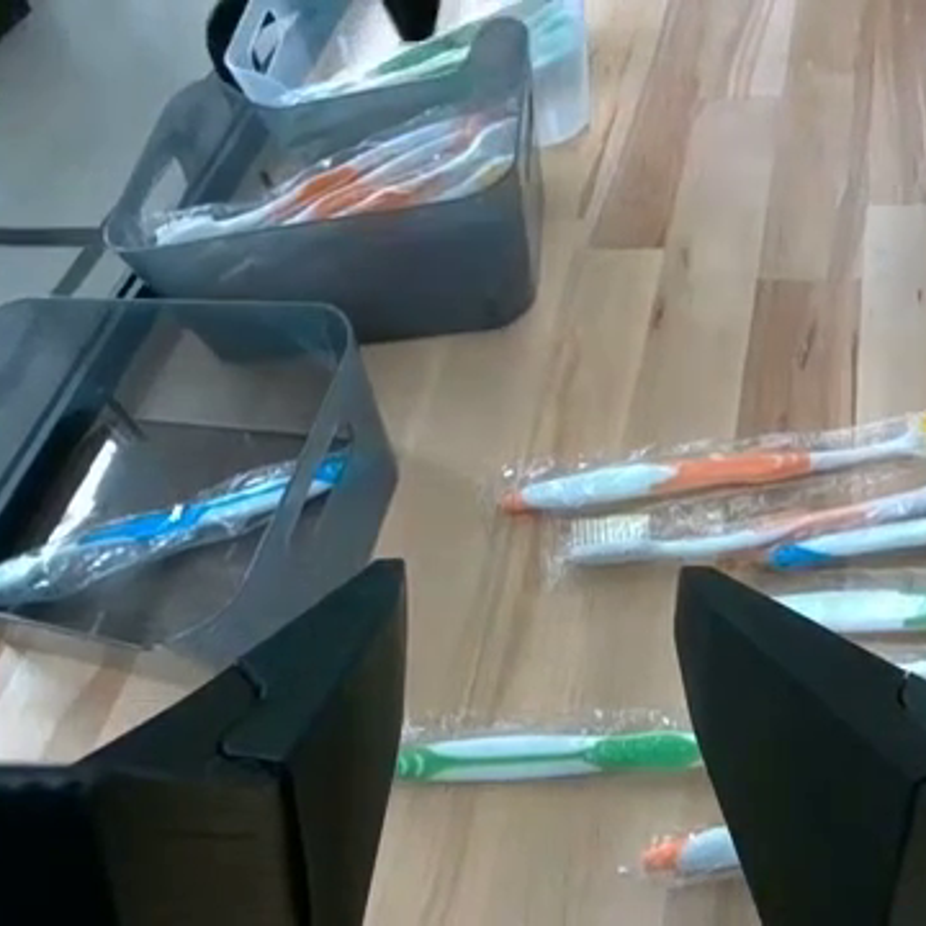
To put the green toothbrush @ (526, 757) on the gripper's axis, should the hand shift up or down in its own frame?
down
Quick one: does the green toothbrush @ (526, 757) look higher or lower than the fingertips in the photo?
lower
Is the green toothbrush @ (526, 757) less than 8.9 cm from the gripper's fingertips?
nope
